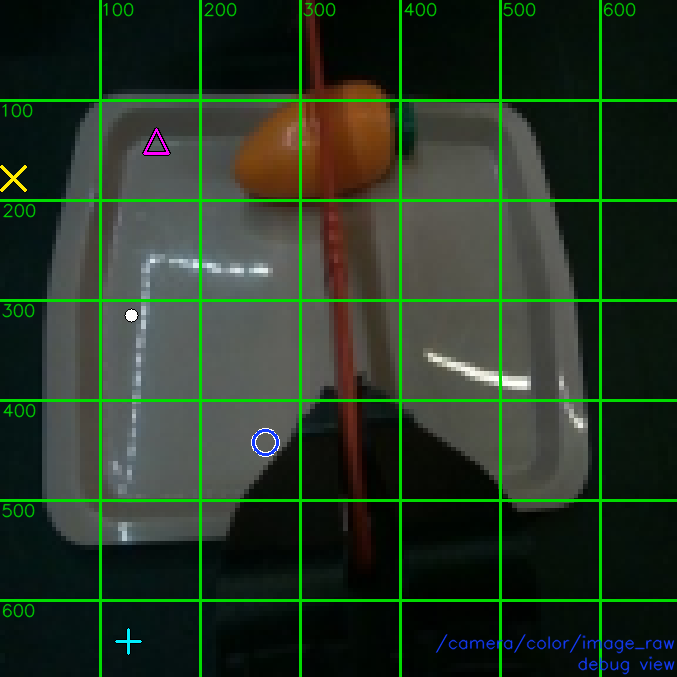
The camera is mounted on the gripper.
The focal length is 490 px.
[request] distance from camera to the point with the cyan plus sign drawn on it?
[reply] 177mm
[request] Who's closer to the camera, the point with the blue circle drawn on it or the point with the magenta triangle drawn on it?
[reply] the point with the blue circle drawn on it
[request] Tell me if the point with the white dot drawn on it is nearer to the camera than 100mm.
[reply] no
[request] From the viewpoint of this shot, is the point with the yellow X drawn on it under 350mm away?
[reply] yes
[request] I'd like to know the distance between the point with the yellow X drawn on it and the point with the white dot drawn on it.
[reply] 79mm
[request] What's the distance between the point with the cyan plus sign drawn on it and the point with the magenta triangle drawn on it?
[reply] 165mm
